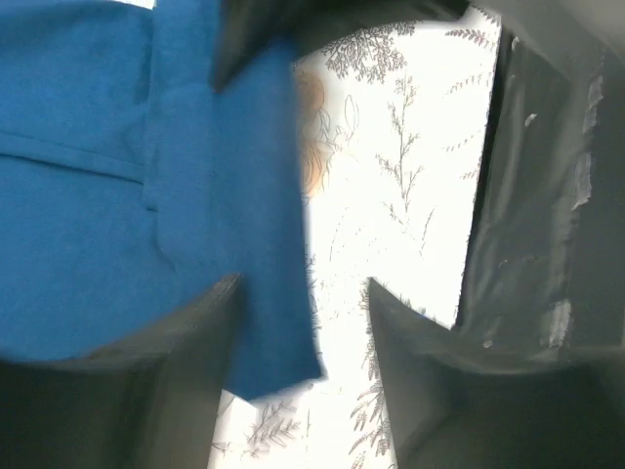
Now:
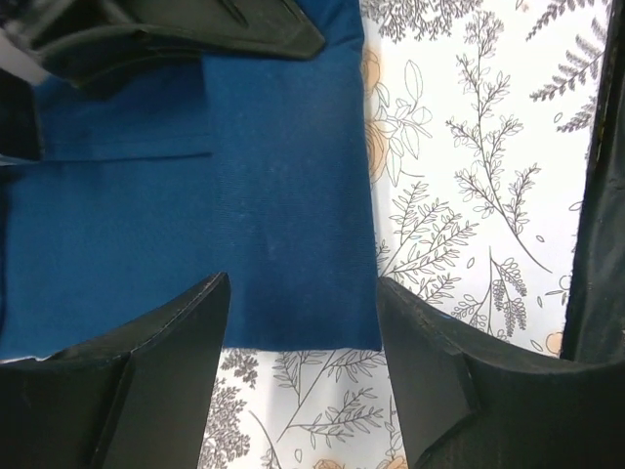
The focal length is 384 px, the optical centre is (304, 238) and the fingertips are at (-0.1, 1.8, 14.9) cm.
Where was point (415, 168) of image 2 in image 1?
[346, 189]
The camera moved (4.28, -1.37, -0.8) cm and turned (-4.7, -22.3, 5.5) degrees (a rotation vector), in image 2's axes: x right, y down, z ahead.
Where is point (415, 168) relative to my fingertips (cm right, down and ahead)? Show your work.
In image 1: (346, 189)
Lens distortion: small
With the camera's turn undone = (346, 189) rotated by (4.7, 22.3, -5.5) degrees = (507, 135)
Parallax in x = 507 - 415 = 92 px
Pixels from centre = 507 - 304 = 203 px
Depth = (focal length · move right - pixels from centre · move ahead) / parallax = (384 · 4.28 - 203 · (-0.8)) / 92 = (1643.52 - (-162.4)) / 92 = 1805.92 / 92 = 19.6 cm
Right of the camera = (x - centre x) · depth / focal length = (415 - 304) · 19.6 / 384 = 5.7 cm
Down from the camera = (y - centre y) · depth / focal length = (168 - 238) · 19.6 / 384 = -3.6 cm
Offset = (right, down, depth) - fingertips = (5.7, -3.6, 19.6) - (-0.1, 1.8, 14.9) = (5.8, -5.4, 4.7) cm
Would closing now pinch that exact spot? no
